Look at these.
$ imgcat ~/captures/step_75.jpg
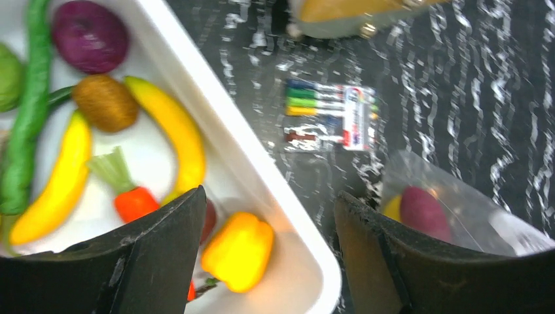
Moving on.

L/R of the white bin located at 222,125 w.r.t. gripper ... Left
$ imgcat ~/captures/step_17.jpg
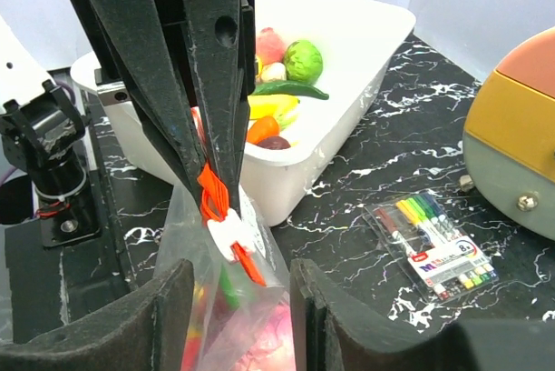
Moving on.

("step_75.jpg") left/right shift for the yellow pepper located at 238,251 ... Left: 0.035 m
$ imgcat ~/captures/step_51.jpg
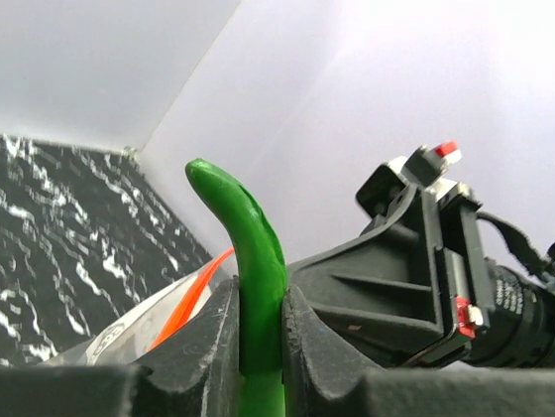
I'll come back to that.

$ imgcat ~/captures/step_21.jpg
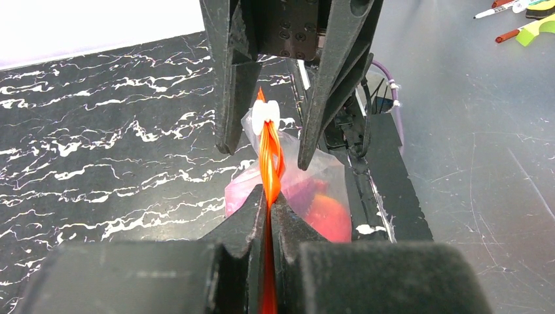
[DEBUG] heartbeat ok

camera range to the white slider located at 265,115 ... 0.127 m
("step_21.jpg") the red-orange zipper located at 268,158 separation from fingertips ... 0.032 m
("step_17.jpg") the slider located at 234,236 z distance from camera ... 0.136 m
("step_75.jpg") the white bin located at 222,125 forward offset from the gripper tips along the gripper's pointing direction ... 0.087 m
